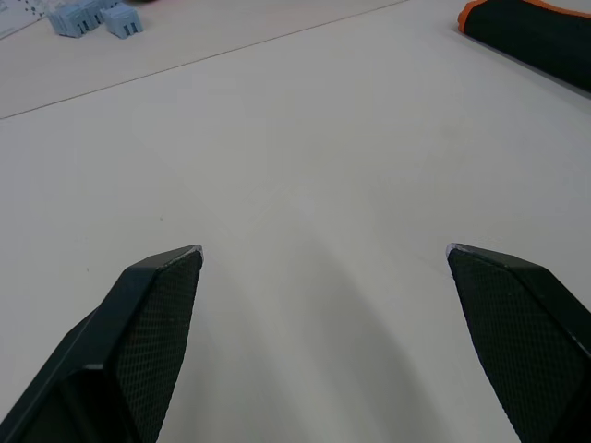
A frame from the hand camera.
[INFO] point x=519, y=375 z distance from camera: 71 millimeters
[INFO] depth at point x=521, y=398: 70 millimeters
[INFO] depth at the roll at x=535, y=36: 253 millimeters
[INFO] Euclidean distance the roll at x=535, y=36 to point x=391, y=417: 275 millimeters
[INFO] point x=362, y=412 depth value: 117 millimeters
[INFO] estimated depth of point x=79, y=48: 333 millimeters
[INFO] camera depth of point x=391, y=417: 114 millimeters
[INFO] sensor-to-point x=111, y=49 distance: 324 millimeters
